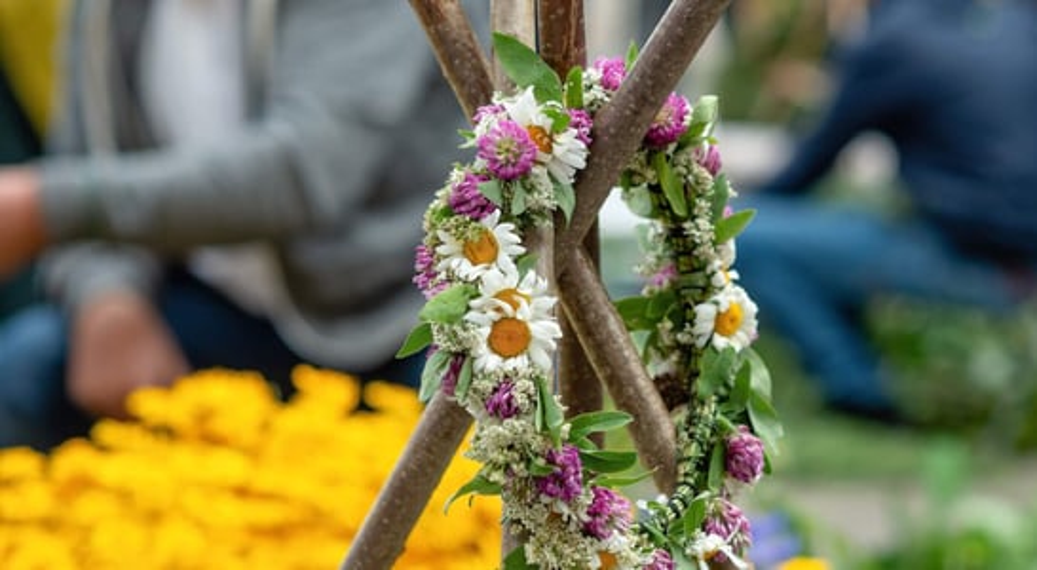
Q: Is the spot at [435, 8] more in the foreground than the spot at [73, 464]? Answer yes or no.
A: yes
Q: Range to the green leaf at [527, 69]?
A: approx. 126 cm
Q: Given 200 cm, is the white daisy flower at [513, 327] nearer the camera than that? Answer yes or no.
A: yes
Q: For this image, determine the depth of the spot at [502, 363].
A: approx. 121 cm
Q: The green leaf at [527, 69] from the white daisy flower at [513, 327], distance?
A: approx. 14 cm
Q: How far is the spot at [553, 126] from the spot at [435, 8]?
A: approx. 11 cm
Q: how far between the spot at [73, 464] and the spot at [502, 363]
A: approx. 63 cm
